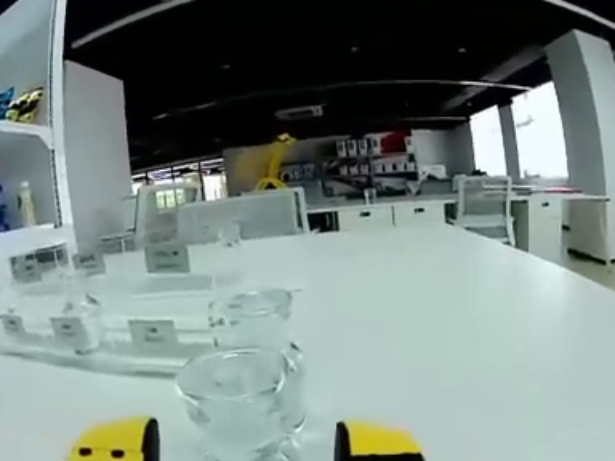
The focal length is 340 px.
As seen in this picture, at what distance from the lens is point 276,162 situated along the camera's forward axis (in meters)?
2.677

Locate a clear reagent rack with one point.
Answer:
(98,328)

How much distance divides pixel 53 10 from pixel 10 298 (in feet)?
3.970

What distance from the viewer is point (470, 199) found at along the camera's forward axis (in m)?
2.360

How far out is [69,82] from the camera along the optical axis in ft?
8.137

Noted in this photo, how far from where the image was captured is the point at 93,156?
2.826 meters

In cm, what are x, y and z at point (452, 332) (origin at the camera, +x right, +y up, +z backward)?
(15.0, -9.8, -31.0)

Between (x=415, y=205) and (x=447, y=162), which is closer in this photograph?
(x=415, y=205)

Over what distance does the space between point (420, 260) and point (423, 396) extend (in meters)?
0.430

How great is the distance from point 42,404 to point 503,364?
1.299 feet

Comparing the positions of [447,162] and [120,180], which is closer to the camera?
[120,180]

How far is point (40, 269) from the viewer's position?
33.7 centimetres

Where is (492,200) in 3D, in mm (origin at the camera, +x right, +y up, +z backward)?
(1428, 250, -2318)

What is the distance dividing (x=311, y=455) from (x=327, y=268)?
1.525 feet

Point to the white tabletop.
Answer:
[556,354]

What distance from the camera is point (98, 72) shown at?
2.931 meters

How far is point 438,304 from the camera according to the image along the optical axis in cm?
38.8

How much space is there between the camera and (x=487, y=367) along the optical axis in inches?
9.26

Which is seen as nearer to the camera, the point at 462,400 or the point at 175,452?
the point at 175,452
